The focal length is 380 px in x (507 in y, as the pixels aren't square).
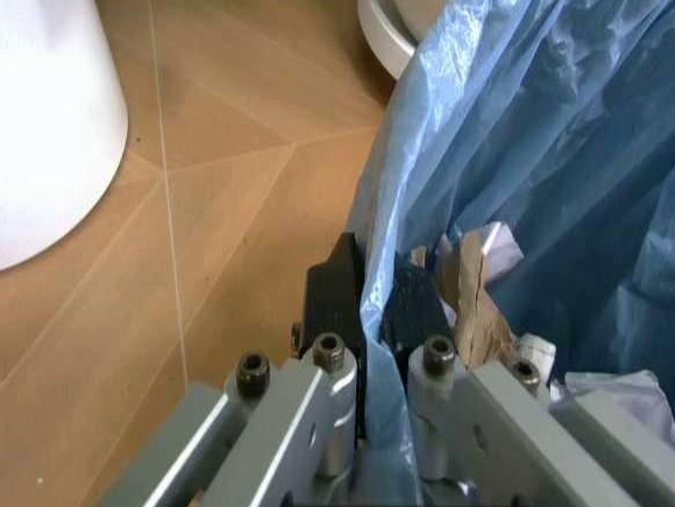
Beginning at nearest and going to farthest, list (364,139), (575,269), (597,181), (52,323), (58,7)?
(597,181) → (575,269) → (58,7) → (52,323) → (364,139)

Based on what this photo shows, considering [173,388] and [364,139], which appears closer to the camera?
[173,388]

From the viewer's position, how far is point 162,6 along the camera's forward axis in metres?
0.69

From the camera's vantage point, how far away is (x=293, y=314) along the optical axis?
0.50 metres

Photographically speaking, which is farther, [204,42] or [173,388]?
[204,42]

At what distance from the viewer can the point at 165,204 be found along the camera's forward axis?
1.767 ft

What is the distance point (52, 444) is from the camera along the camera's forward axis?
1.339 feet

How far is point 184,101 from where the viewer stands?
615 mm

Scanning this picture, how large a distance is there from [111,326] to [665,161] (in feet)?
1.74

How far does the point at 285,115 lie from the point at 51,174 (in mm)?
333

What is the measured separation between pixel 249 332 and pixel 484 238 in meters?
0.35

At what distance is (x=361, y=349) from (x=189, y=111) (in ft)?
1.98

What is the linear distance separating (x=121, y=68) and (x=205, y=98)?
5.87 inches

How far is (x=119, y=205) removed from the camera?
52.9cm

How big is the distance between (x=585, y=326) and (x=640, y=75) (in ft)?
0.37

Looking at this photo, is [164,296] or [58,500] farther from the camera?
[164,296]

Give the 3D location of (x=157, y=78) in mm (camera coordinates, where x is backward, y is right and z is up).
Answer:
(-626, -301, 220)

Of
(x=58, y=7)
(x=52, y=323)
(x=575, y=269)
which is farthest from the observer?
(x=52, y=323)

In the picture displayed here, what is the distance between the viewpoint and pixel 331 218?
0.56m

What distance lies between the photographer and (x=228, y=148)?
1.935 feet

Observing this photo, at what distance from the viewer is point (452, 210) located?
0.681ft

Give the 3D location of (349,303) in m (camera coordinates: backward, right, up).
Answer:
(-0.102, 0.003, -0.010)

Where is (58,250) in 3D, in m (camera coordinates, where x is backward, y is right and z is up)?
(-0.493, -0.371, 0.003)
